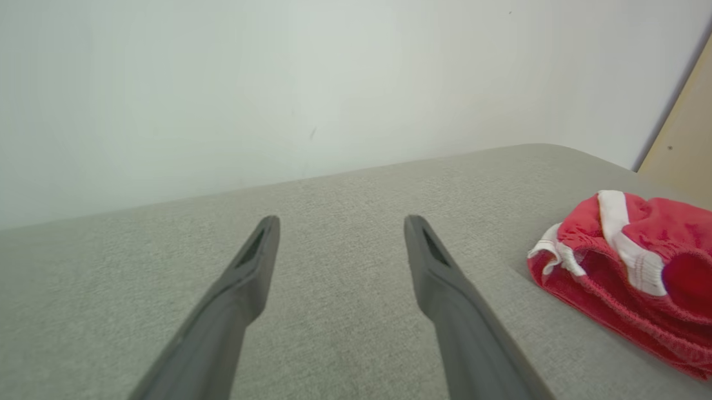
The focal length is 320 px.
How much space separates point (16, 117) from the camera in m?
0.302

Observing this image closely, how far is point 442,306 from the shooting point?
7.8cm

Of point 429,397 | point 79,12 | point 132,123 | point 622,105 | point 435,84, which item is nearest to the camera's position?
point 429,397

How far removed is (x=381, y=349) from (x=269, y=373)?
57mm

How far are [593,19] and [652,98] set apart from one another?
448 millimetres

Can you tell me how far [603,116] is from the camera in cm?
82.2

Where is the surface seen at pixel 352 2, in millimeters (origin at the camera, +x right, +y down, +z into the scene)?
(-5, -271, 421)

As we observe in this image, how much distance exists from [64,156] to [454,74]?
23.09 inches

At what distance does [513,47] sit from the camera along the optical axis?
1.939 feet

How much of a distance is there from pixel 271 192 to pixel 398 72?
312 mm

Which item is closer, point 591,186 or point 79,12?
point 79,12

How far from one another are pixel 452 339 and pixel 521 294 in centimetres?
16.6

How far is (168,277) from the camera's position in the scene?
0.192 m

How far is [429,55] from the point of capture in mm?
516

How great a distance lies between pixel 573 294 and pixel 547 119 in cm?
64.6

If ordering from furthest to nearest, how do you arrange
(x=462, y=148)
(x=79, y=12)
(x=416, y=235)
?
(x=462, y=148) → (x=79, y=12) → (x=416, y=235)

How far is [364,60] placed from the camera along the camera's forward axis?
46.8 centimetres

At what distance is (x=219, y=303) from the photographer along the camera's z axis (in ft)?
0.225

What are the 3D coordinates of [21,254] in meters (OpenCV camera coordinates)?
(-0.241, 0.040, 0.203)

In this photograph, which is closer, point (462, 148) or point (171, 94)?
point (171, 94)

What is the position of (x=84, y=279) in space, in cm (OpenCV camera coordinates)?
(-17.2, 5.1, 18.5)

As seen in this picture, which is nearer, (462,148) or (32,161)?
(32,161)

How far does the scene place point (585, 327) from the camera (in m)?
0.191
